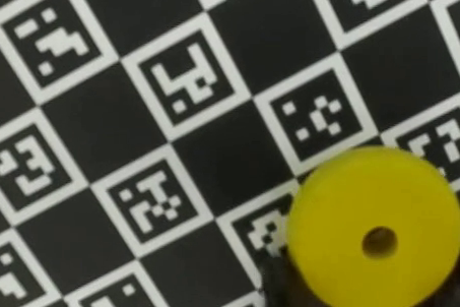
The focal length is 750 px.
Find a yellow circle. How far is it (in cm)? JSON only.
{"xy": [375, 220], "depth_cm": 14.9}
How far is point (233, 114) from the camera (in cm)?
15.6
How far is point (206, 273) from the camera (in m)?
0.169
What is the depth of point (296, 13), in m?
0.149
